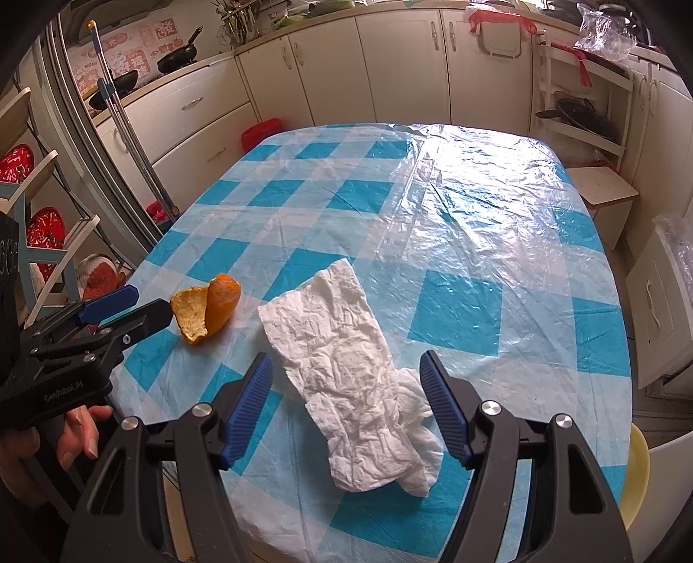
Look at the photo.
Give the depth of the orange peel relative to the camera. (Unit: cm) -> 16.5
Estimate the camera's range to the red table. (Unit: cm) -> No red table in this image
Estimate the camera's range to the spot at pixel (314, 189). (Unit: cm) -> 27.8
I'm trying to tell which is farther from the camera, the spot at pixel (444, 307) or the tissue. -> spot at pixel (444, 307)
